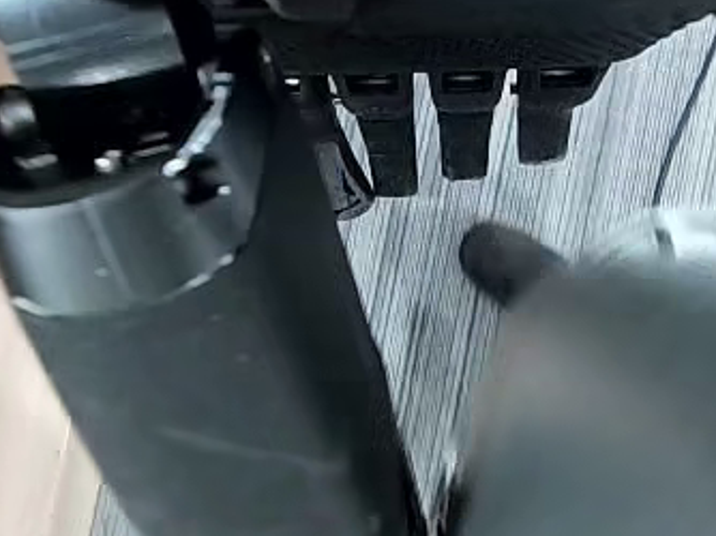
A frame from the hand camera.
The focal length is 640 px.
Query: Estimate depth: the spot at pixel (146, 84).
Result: 2.3 in
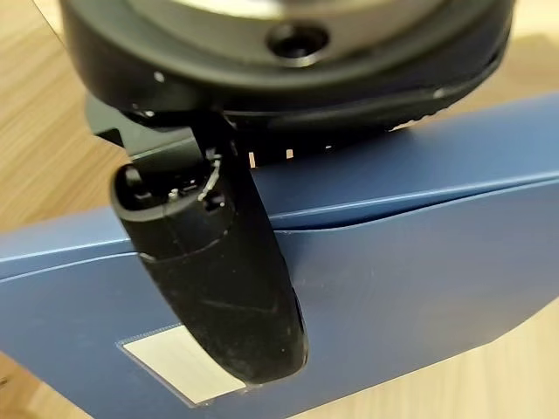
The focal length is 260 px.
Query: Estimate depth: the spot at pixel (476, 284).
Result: 4.9 in
